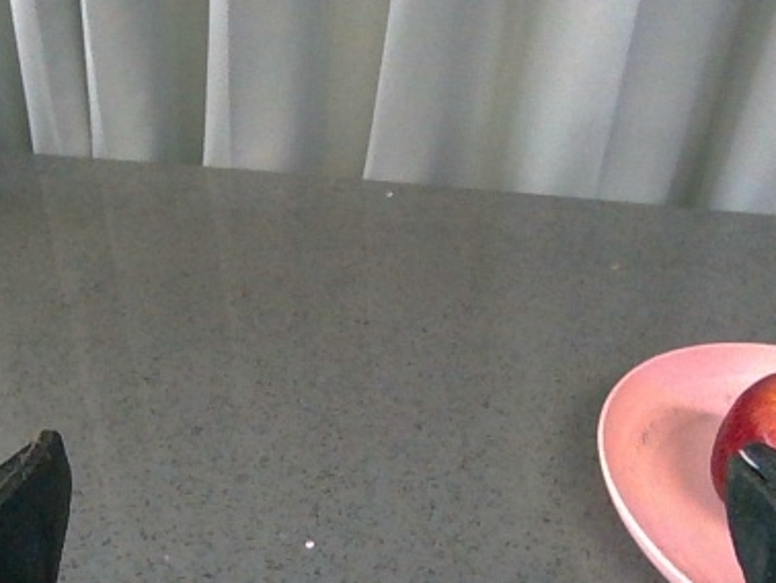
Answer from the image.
(1) Which way should the end effector shift to line up with the plate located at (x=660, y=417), left or right?
Solution: right
(2) how far forward along the gripper's axis is the plate relative to the finger tips
Solution: 0.291 meters
